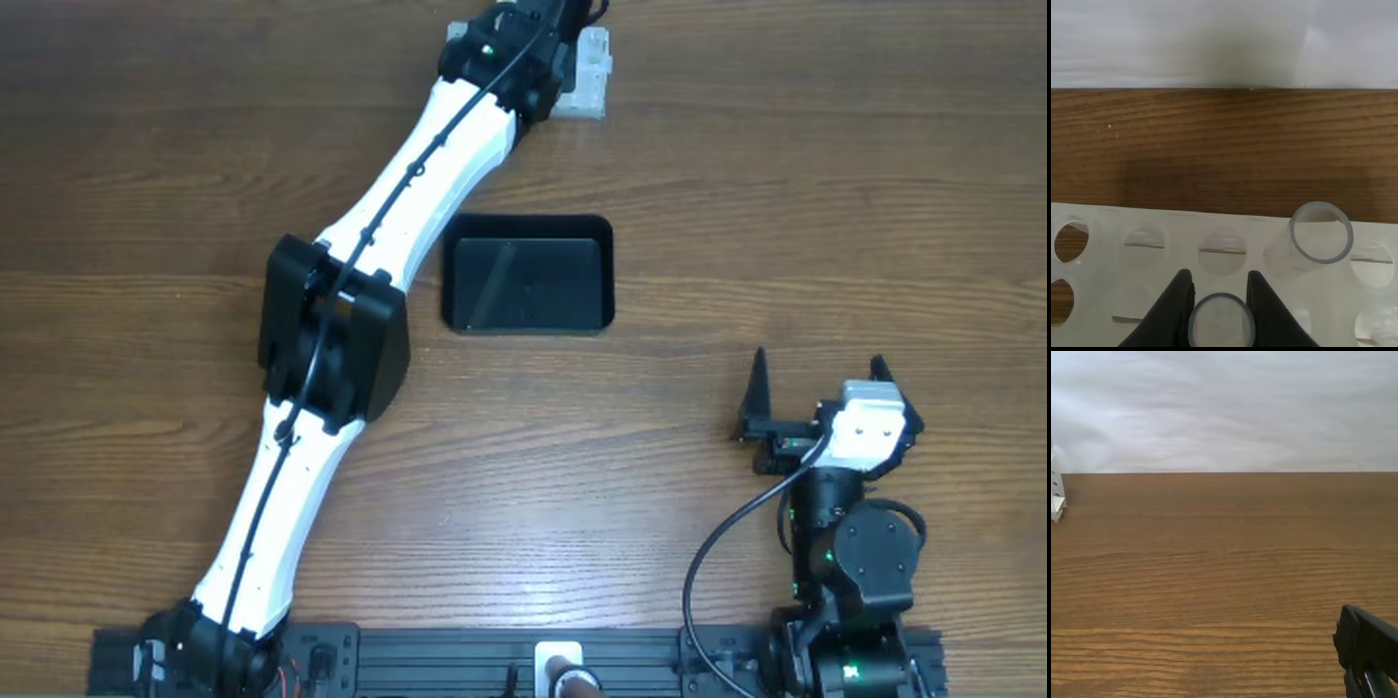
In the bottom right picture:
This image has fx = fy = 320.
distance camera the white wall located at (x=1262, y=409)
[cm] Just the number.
59.0

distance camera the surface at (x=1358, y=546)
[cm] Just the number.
46.1

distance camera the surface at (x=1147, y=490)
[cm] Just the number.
55.4

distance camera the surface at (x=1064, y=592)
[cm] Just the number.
32.6

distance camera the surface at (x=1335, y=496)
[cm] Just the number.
59.5

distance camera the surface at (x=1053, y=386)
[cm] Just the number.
50.1

